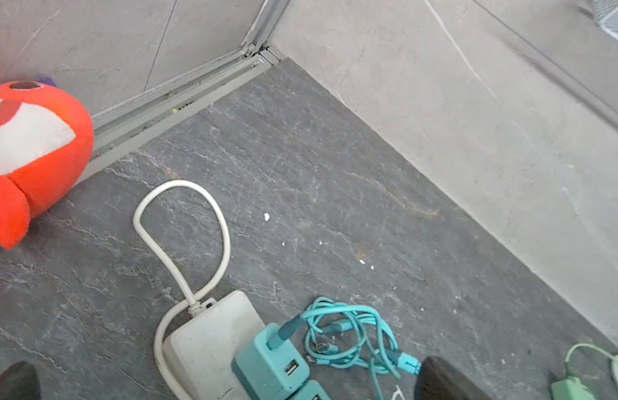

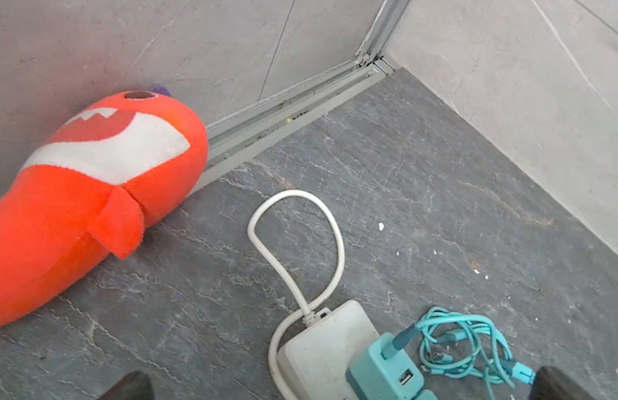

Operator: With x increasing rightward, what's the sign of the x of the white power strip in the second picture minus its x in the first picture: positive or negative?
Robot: positive
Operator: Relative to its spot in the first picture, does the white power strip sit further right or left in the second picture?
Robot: right
